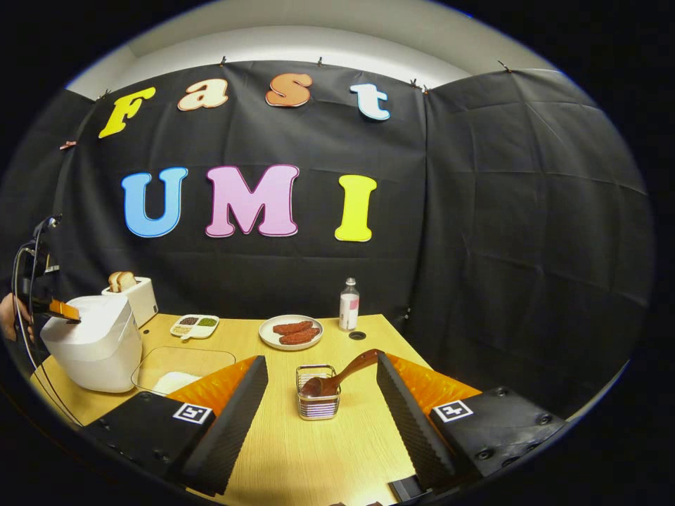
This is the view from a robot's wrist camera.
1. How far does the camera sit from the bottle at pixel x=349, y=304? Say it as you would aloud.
Seventy centimetres.
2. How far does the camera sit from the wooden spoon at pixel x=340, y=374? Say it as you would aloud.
Thirty-two centimetres.
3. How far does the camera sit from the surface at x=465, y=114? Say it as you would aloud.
Eighty centimetres.
